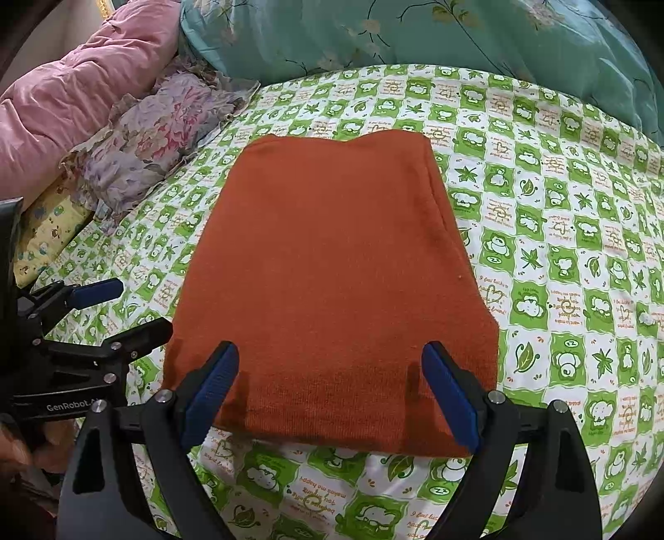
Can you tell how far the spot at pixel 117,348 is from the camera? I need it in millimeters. 101 millimeters
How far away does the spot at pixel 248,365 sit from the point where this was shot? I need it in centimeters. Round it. 15 centimeters
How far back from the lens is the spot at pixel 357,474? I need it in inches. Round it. 5 inches
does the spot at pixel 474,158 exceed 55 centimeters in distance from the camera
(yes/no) no
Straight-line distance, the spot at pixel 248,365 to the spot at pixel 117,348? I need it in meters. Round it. 0.08 meters
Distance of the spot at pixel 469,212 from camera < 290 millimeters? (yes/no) yes
